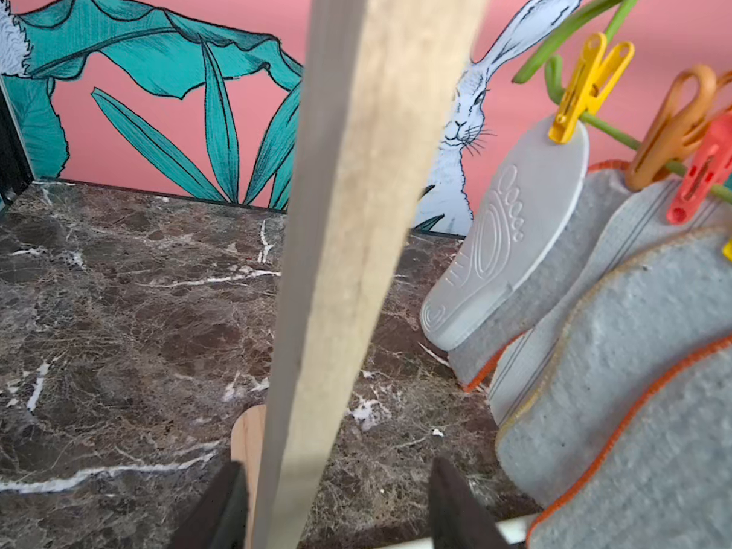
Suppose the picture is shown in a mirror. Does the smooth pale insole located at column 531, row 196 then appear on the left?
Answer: Yes
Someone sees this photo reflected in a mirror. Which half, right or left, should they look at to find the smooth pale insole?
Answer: Left
